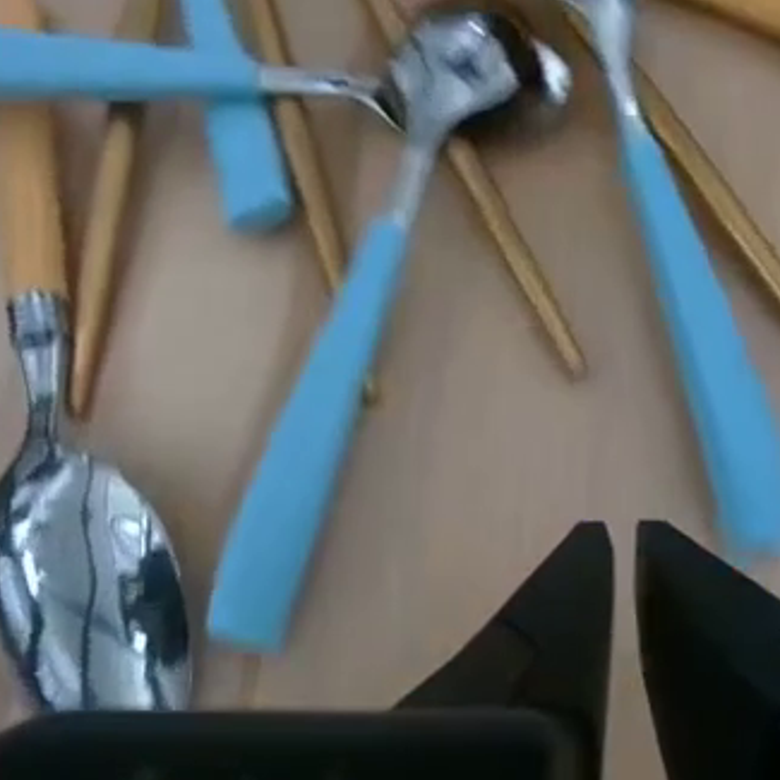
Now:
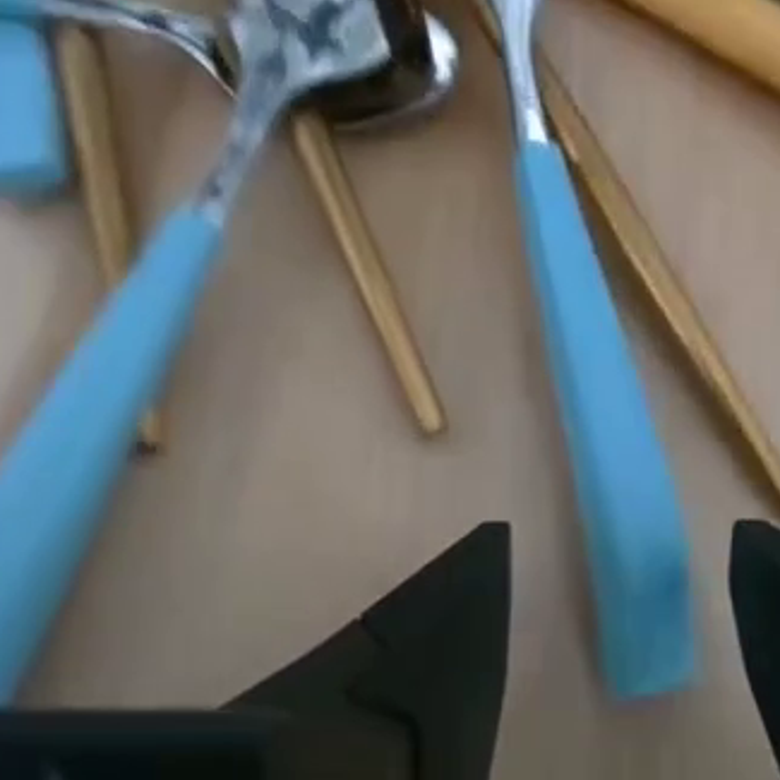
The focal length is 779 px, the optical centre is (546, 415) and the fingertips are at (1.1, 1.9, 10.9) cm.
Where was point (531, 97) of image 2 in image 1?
[630, 101]
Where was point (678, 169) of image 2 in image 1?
[756, 140]
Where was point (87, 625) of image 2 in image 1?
[346, 531]
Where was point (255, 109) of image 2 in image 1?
[419, 140]
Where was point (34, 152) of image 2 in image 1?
[271, 194]
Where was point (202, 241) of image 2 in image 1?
[392, 247]
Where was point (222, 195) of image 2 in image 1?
[402, 210]
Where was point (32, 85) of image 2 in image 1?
[262, 145]
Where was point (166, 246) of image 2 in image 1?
[367, 252]
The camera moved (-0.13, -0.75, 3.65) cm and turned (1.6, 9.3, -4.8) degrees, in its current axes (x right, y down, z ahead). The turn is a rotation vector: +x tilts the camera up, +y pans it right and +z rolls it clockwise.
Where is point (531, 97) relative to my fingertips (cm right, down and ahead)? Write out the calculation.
In image 1: (630, 101)
Lens distortion: small
Without the rotation = (630, 101) rotated by (-1.6, -9.3, 4.8) degrees = (528, 131)
Disparity in y = 131 − 97 = 34 px
Pixels from centre = 131 − 415 = -284 px
Depth = (focal length × move down − pixels from centre × move ahead) / disparity = (779 × (-0.75) − (-284) × 3.65) / 34 = (-584.25 − (-1036.6)) / 34 = 452.35 / 34 = 13.3 cm
Right of the camera = (x − centre x) × depth / focal length = (531 − 546) × 13.3 / 779 = -0.3 cm
Down from the camera = (y − centre y) × depth / focal length = (97 − 415) × 13.3 / 779 = -5.4 cm
Offset = (right, down, depth) − fingertips = (-0.3, -5.4, 13.3) − (1.1, 1.9, 10.9) = (-1.4, -7.3, 2.4) cm
Would closing now pinch that exact spot? no
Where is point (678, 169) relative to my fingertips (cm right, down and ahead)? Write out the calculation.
In image 1: (756, 140)
Lens distortion: small
Without the rotation = (756, 140) rotated by (-1.6, -9.3, 4.8) degrees = (644, 185)
Disparity in x = 644 − 678 = -34 px
Pixels from centre = 644 − 546 = 98 px
Depth = (focal length × move right − pixels from centre × move ahead) / disparity = (779 × (-0.13) − 98 × 3.65) / (-34) = (-101.27 − 357.7) / (-34) = -458.97 / (-34) = 13.5 cm
Right of the camera = (x − centre x) × depth / focal length = (678 − 546) × 13.5 / 779 = 2.3 cm
Down from the camera = (y − centre y) × depth / focal length = (169 − 415) × 13.5 / 779 = -4.3 cm
Offset = (right, down, depth) − fingertips = (2.3, -4.3, 13.5) − (1.1, 1.9, 10.9) = (1.2, -6.2, 2.6) cm
Would closing now pinch that exact spot? no
